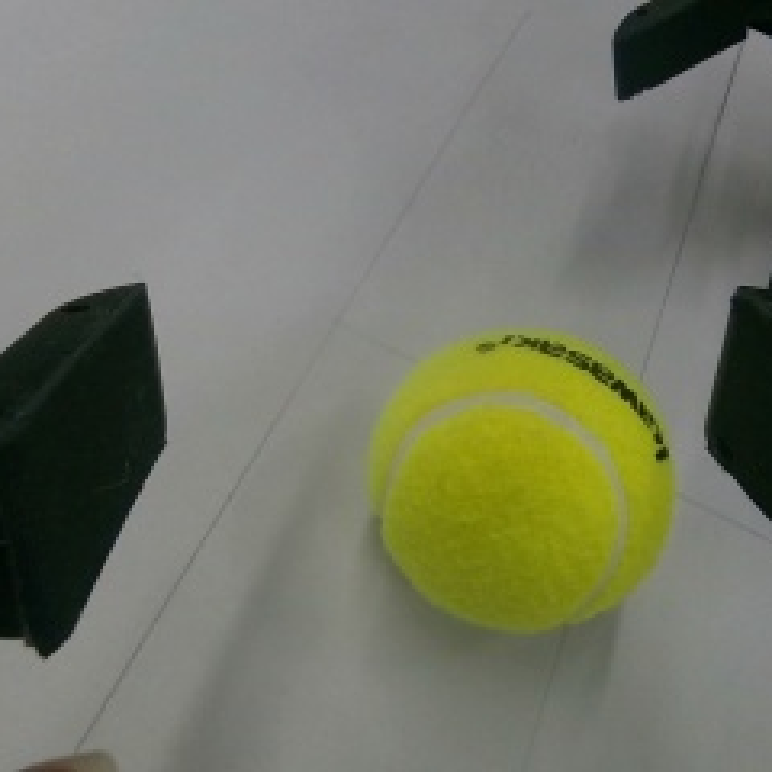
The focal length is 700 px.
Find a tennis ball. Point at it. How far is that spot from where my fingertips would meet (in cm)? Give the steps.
Where the fingertips would meet: pixel (423, 356), depth ≈ 10.8 cm
Tennis ball: pixel (522, 480), depth ≈ 13.0 cm
Forward = object depth − fingertip depth = 13.0 − 10.8 = 2.2 cm
Right of the fingertips ≈ 1.9 cm
Down from the fingertips ≈ 2.2 cm
Straight-line distance = √(forward² + right² + down²) = √(2.2² + 1.9² + 2.2²) = 3.6 cm
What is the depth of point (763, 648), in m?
0.190
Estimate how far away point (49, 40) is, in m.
0.242
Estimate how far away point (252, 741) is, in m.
0.155
